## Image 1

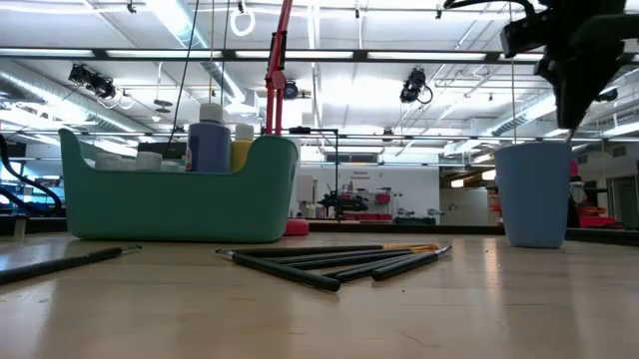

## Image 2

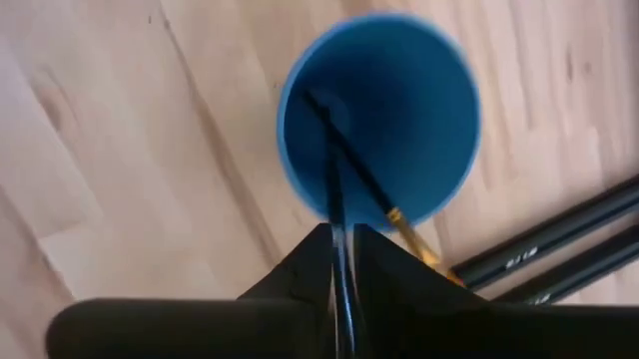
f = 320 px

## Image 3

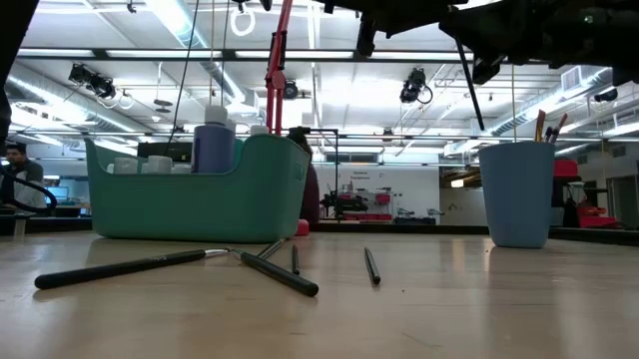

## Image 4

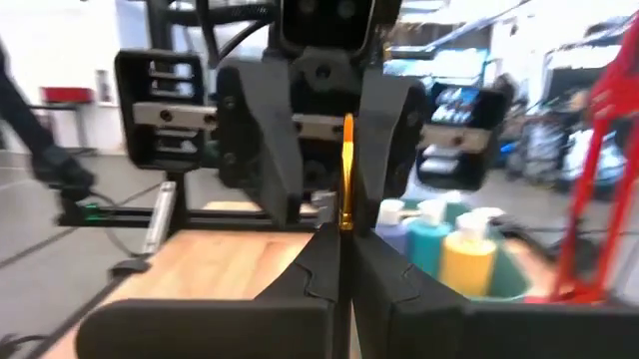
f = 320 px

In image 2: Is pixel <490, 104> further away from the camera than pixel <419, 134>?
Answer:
yep
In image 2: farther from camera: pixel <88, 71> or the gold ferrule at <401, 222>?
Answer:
pixel <88, 71>
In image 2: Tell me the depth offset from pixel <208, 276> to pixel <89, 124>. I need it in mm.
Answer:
-37 mm
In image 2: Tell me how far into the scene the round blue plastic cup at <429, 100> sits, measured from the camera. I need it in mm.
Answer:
155 mm
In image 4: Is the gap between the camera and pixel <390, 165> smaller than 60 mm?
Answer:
nope
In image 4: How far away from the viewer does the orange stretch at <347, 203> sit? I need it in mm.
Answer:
102 mm
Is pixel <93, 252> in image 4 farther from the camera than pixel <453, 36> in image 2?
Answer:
yep
